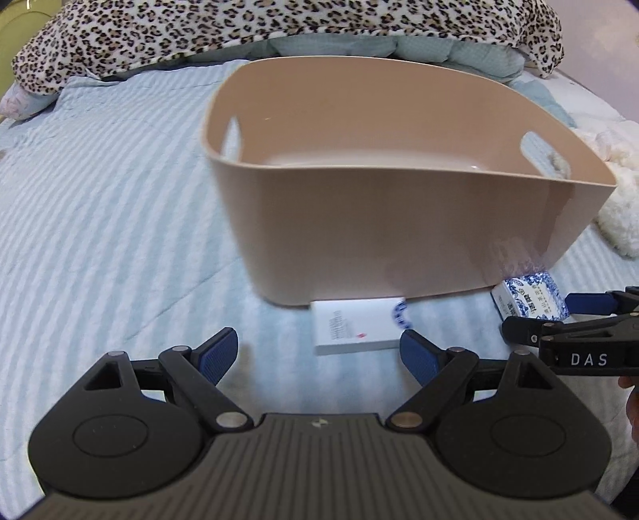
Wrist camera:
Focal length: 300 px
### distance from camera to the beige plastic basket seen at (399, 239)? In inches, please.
about 5 in

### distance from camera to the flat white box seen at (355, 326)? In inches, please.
about 7 in

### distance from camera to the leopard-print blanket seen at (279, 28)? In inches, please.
about 19 in

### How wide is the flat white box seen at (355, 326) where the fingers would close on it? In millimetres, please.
about 32 mm

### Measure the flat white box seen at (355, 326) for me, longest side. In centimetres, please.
about 5 cm

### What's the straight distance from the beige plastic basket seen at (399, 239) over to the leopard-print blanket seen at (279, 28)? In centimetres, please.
about 61 cm

